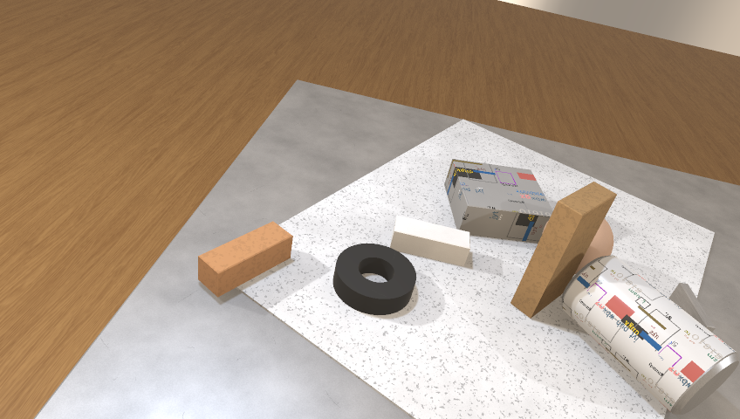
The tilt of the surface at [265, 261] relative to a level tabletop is 90°.
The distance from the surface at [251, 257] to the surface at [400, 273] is 12.8 cm.
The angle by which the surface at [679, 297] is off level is 90°.
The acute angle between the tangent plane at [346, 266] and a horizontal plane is 0°.
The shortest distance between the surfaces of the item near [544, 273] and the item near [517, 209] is 5.6 cm.
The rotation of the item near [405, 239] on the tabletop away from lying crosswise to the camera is 8°.
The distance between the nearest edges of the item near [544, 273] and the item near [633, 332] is 0.8 cm.
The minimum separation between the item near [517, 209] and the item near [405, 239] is 2.6 cm.
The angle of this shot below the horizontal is 34°.
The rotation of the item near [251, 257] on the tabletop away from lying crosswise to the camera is 49°.
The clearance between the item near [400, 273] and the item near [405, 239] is 2.0 cm.
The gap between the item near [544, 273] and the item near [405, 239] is 5.7 cm.
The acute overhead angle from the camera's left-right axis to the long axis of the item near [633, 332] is 60°.
